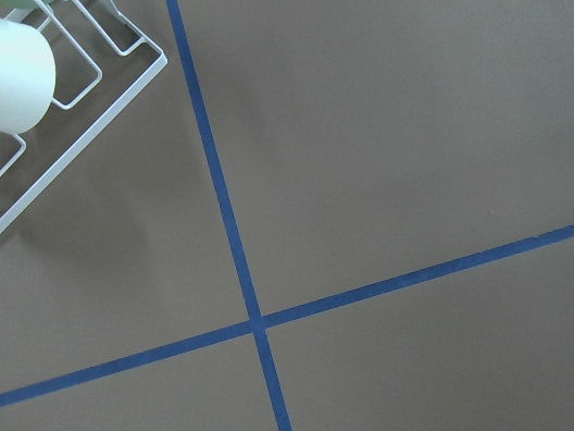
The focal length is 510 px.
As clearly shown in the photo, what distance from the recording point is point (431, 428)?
0.38 meters

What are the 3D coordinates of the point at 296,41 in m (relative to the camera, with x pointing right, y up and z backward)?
(0.008, 0.151, -0.446)

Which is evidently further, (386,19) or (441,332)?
(386,19)

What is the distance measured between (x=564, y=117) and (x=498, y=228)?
11.2 cm

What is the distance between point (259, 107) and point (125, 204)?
0.14 meters

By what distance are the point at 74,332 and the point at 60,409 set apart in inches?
2.35

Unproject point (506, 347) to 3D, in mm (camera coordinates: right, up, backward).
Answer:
(170, -103, -386)

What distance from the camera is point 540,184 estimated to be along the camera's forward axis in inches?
16.16

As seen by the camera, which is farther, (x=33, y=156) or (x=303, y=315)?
(x=33, y=156)

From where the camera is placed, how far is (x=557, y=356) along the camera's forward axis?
15.06 inches

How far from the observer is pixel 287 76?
43.9cm

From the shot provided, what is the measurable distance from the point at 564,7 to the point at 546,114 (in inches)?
4.03

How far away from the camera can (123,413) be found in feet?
1.27

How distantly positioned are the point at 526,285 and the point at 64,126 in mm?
403

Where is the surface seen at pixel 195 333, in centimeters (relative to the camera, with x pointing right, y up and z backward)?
(-7.3, -9.3, -39.9)

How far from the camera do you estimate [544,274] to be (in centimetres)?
39.5

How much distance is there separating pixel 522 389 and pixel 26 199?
42.3 cm

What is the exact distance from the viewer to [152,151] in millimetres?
431

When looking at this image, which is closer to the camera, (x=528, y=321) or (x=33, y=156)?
(x=528, y=321)

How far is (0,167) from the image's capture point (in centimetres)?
43.2

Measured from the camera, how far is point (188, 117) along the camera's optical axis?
436mm
